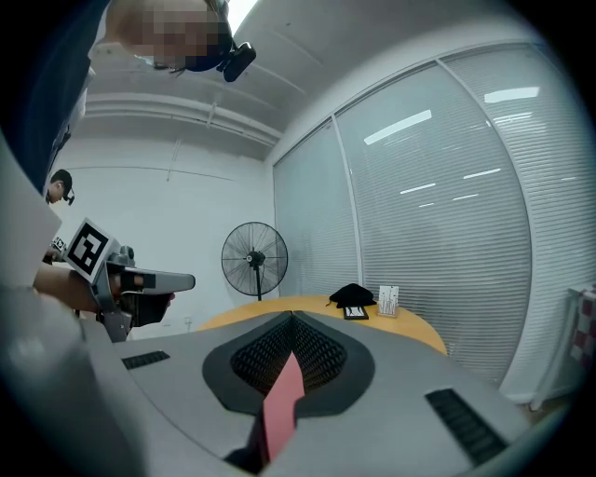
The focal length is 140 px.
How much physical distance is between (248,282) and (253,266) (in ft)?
0.57

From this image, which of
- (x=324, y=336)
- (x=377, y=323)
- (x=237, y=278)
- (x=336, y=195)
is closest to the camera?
(x=324, y=336)

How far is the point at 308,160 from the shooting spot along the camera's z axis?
4.303ft

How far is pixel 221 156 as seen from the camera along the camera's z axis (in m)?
1.59

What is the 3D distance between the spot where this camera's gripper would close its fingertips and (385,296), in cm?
64.2

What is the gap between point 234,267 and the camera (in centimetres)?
131.6

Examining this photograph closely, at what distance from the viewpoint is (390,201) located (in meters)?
0.76

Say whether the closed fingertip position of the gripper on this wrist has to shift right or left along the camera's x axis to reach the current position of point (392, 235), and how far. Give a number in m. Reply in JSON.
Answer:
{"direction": "right", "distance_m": 0.593}

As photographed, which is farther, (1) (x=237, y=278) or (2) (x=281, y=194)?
(2) (x=281, y=194)

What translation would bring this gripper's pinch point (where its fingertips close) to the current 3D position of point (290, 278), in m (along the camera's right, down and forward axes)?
(-0.062, 0.322, 1.421)

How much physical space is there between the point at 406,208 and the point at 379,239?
0.25m

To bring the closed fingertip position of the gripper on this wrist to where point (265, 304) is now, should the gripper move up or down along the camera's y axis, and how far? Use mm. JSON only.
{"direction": "down", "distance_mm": 331}

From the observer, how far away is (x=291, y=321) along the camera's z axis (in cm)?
9.8

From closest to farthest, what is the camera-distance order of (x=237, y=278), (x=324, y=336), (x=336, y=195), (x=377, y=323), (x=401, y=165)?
(x=324, y=336)
(x=377, y=323)
(x=401, y=165)
(x=336, y=195)
(x=237, y=278)

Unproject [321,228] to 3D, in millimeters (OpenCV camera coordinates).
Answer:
(219, -132, 1200)

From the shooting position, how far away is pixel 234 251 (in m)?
1.34

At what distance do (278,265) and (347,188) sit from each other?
0.95 meters

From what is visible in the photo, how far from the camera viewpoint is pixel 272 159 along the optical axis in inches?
71.43

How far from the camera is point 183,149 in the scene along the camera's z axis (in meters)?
1.31

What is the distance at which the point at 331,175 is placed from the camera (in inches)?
43.43

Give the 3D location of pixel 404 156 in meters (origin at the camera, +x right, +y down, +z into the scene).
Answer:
(0.672, -0.547, 0.665)

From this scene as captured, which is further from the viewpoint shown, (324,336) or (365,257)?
(365,257)

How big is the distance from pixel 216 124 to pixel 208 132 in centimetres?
44.7

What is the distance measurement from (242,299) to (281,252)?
29.41 inches

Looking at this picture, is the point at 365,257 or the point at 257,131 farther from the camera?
the point at 257,131

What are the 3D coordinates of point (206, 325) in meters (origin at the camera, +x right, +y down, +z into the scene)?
(-0.405, 0.367, 0.520)

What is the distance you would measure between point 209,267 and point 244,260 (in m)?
0.43
